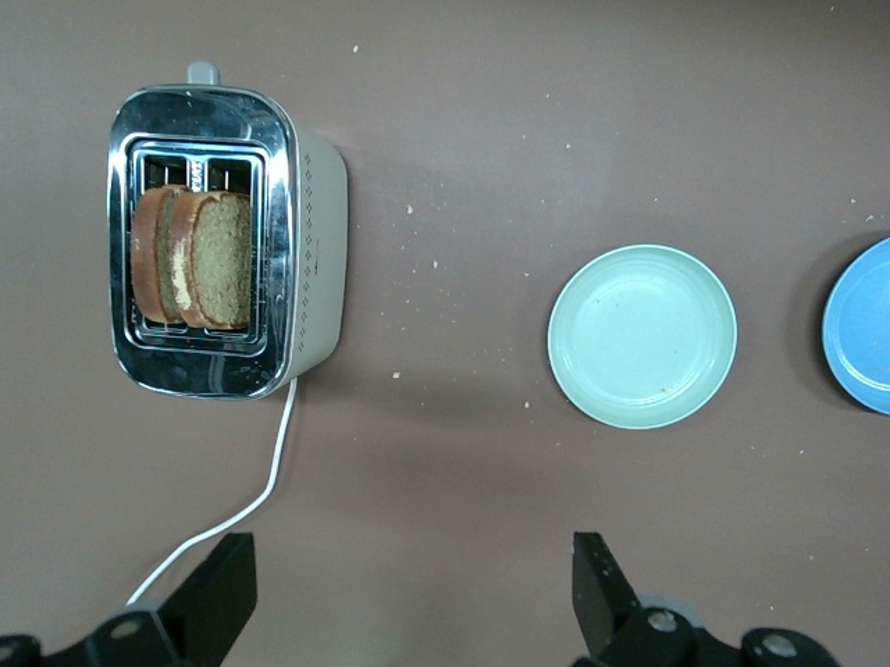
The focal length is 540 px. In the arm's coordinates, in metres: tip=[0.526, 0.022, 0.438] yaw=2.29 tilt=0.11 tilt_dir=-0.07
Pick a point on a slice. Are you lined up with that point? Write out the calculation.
Slice: at (212, 221)
Where the gripper would land: (470, 329)
Gap right in the image: about -0.182 m
Gap up in the image: about 0.112 m
Image right, in the arm's axes = (cos(yaw), sin(yaw)) = (cos(2.29), sin(2.29)) = (-0.659, 0.752)
Image up, in the arm's axes = (-sin(yaw), cos(yaw)) = (-0.752, -0.659)
Move = gap right * image right + gap up * image up = -0.182 * (-0.659, 0.752) + 0.112 * (-0.752, -0.659) = (0.036, -0.211) m
Goal = tip + move = (0.526, 0.022) + (0.036, -0.211) = (0.562, -0.189) m
Length of the move = sqrt(0.036^2 + (-0.211)^2) = 0.214 m
Lined up (within 0.02 m)? 0.214 >= 0.02, so no
